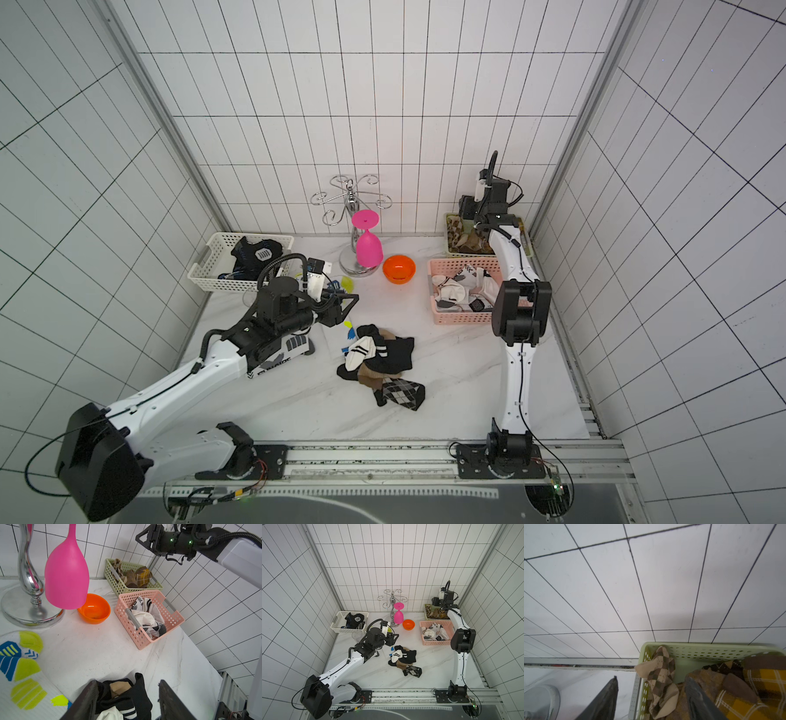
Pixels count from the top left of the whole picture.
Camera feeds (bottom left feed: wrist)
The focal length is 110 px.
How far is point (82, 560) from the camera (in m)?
0.195
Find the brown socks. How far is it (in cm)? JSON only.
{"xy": [137, 576], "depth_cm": 59.6}
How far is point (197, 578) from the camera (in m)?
0.588
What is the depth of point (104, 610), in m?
0.400
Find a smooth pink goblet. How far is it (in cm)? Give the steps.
Pixel: (66, 574)
Edges: (45, 567), (87, 566)
Size in pixels = √((87 − 45)² + (567 − 566)²) = 42 px
Real size ≈ 7.2 cm
Distance from the camera = focal length × real size / size in pixels = 110 × 7.2 / 42 = 18.9 cm
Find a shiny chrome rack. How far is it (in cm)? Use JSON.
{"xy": [29, 592], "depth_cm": 27.4}
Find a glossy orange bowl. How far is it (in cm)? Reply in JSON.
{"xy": [93, 610], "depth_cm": 40.5}
